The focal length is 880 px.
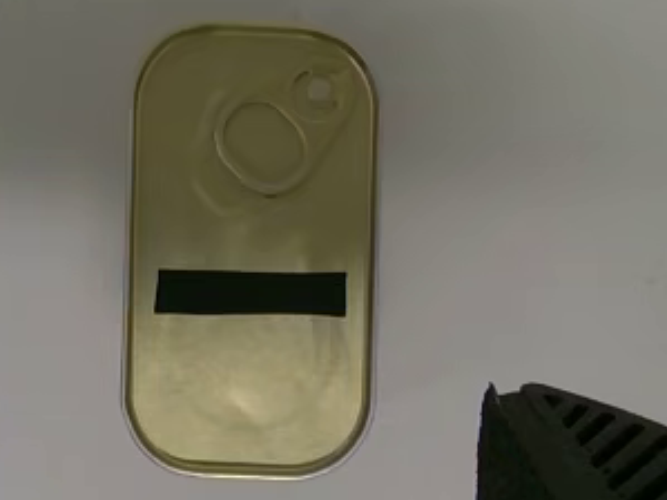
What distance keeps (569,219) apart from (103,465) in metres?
0.147

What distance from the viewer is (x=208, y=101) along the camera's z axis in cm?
20.0

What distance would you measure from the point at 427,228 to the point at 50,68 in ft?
0.371

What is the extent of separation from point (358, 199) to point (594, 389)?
3.89 inches

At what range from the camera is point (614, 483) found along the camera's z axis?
9.5 centimetres

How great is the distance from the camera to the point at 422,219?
25.1 centimetres

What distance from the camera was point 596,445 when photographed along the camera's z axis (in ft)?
0.332

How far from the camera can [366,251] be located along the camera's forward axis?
0.203m

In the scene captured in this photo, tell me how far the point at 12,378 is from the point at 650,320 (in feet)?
0.590

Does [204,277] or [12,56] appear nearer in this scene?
[204,277]

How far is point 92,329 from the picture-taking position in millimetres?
237

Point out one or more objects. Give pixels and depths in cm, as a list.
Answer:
- tin (246, 362): 19.6 cm

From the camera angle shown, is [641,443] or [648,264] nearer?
[641,443]

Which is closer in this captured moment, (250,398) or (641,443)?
(641,443)

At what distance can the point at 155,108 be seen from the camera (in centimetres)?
19.9

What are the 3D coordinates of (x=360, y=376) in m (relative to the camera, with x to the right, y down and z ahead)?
(0.006, 0.029, 0.199)

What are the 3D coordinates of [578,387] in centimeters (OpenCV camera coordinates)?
(6.9, 3.9, 25.3)

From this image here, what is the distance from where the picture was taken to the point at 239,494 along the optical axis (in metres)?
0.239
